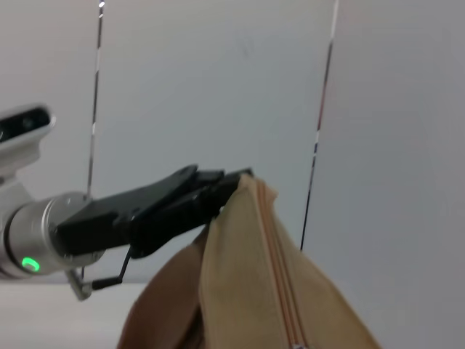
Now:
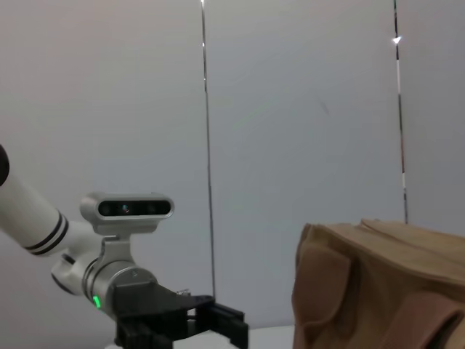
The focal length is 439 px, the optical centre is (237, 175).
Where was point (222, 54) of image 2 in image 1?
out of view
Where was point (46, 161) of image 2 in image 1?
out of view
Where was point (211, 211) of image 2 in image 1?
[92, 147]
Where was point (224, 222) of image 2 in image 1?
[108, 162]
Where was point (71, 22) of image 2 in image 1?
out of view
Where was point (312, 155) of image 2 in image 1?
[221, 101]
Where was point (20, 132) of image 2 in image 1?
out of view
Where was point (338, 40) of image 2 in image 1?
out of view
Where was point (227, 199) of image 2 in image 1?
[115, 137]
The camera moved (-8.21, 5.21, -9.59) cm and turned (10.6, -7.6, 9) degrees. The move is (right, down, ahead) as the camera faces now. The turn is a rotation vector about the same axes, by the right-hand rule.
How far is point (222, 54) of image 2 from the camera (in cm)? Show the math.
Same point in image 1: out of view, so can't triangulate
Depth by eye ≈ 84.8 cm
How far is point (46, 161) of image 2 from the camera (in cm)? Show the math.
Same point in image 1: out of view, so can't triangulate
Depth by eye ≈ 78.8 cm
